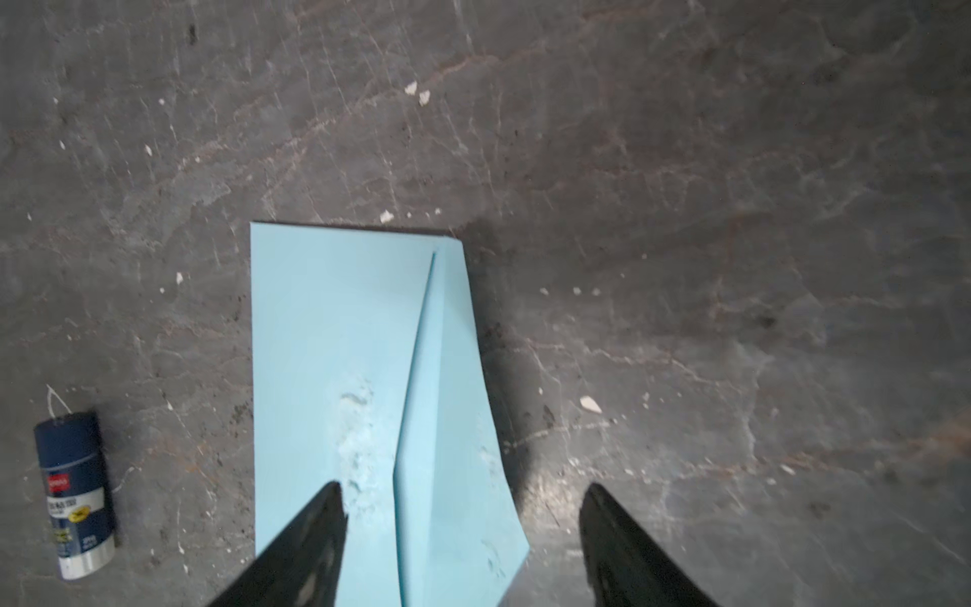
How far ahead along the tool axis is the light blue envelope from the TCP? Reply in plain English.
In the gripper's forward direction, the gap from the tips to the light blue envelope measures 72 millimetres.
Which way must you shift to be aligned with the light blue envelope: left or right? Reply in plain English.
The light blue envelope is positioned to the gripper's left.
